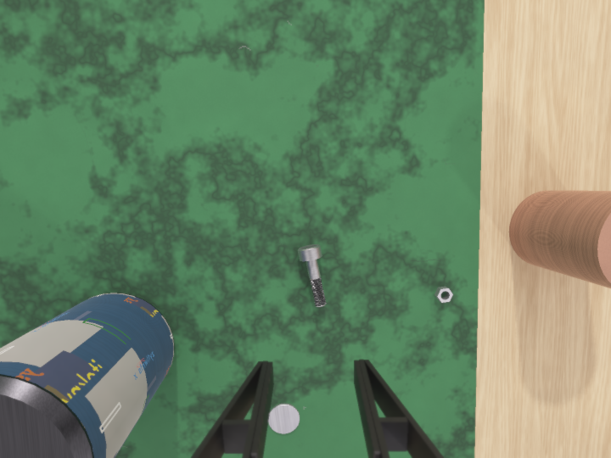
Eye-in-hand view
Prompt: Tell me the sideways offset of the nut at <447, 295> relative to the end effector. (in inches) Round it. Digits only. Count right as positive.
Response: 4

Prompt: Tell me how the hand must move, in its own frame, to be at the cylinder at <565, 233>. (in inches) Round it. Digits only. Count right and down and forward as positive.
Response: (6, -1, 3)

Prompt: Can you tell me the distance from the gripper's fingers to the bolt at <313, 271>, in inches? Round it. Digits only.
Response: 4

